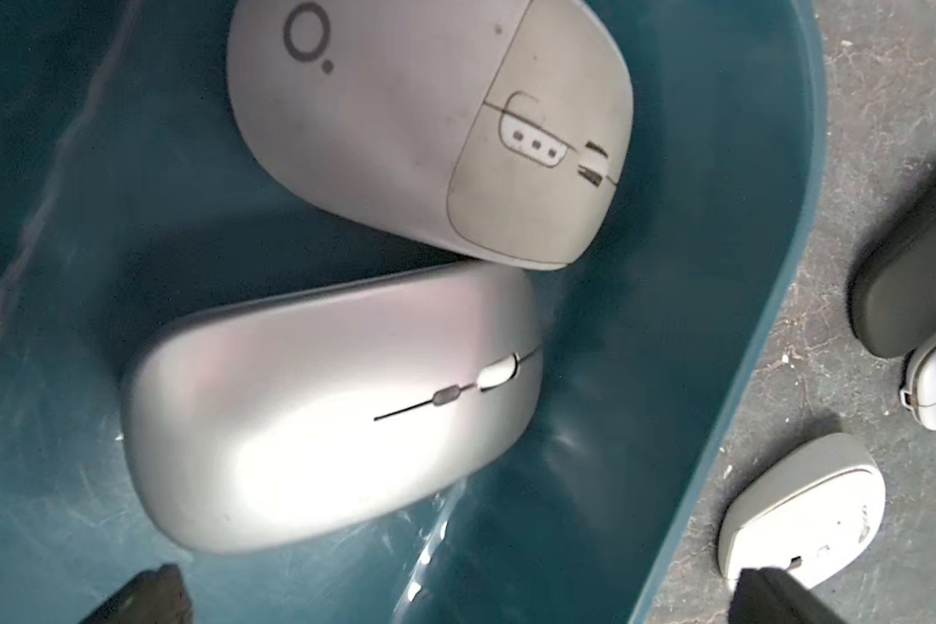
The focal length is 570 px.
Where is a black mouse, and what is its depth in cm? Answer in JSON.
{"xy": [921, 271], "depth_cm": 26.3}
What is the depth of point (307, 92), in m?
0.12
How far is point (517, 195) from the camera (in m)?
0.13
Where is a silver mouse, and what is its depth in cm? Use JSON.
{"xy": [313, 407], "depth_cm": 13.3}
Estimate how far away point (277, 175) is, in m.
0.13
